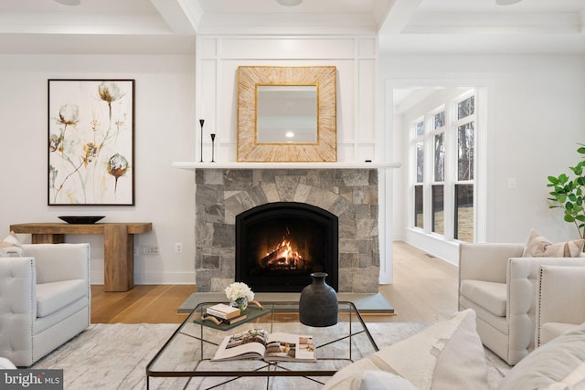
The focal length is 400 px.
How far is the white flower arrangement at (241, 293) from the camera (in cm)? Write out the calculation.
Endpoints: (224, 291), (254, 293)
Real span ≈ 16.2 cm
Span in the image = √((254 − 224)² + (293 − 291)²) = 30 px
Distance from the camera = focal length × real span / span in the image = 400 × 16.2 / 30 = 216.0 cm
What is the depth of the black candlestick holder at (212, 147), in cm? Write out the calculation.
Endpoints: (213, 133), (213, 162)
Real span ≈ 28.3 cm
Span in the image = 162 − 133 = 29 px
Distance from the camera = focal length × real span / span in the image = 400 × 28.3 / 29 = 390.3 cm
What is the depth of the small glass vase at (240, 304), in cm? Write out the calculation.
Endpoints: (229, 303), (248, 303)
Real span ≈ 9.9 cm
Span in the image = 248 − 229 = 19 px
Distance from the camera = focal length × real span / span in the image = 400 × 9.9 / 19 = 208.4 cm
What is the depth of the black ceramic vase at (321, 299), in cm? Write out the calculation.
Endpoints: (318, 272), (318, 327)
Real span ≈ 28.7 cm
Span in the image = 327 − 272 = 55 px
Distance from the camera = focal length × real span / span in the image = 400 × 28.7 / 55 = 208.7 cm
